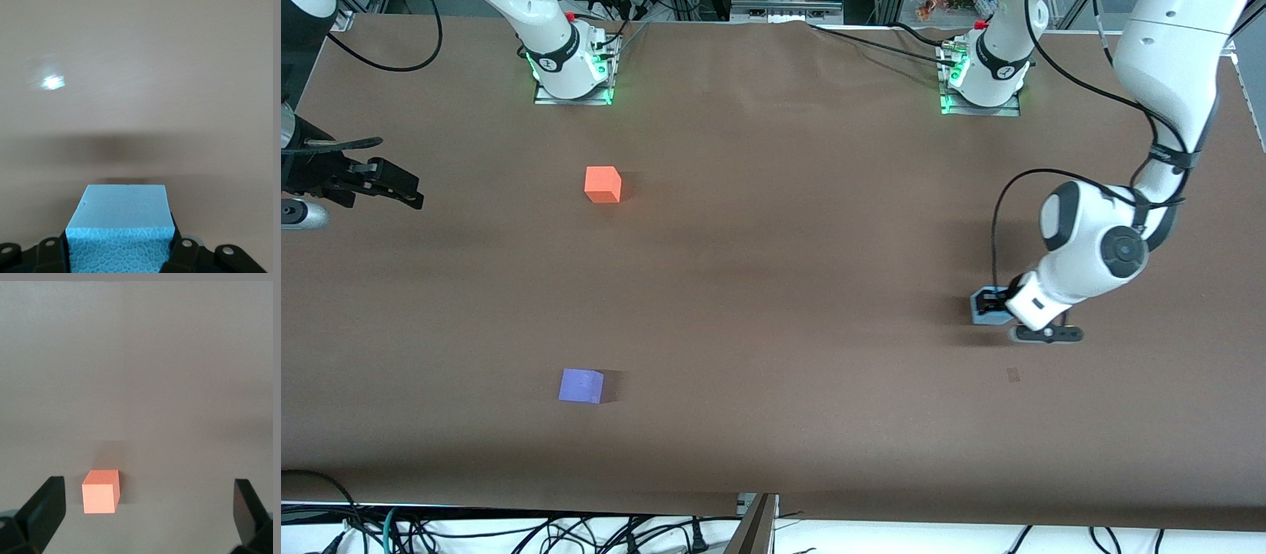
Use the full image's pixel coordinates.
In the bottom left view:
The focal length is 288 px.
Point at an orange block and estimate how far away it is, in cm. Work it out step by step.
Location: (101, 491)
Endpoints: (101, 470), (101, 513)
Size in pixels = 513 - 470 = 43 px
True size ~ 8.2 cm
Distance = focal length * true size / size in pixels = 288 * 8.2 / 43 = 54.9 cm
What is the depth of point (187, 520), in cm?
62.7
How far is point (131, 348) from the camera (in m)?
0.557
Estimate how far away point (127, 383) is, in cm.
57.0
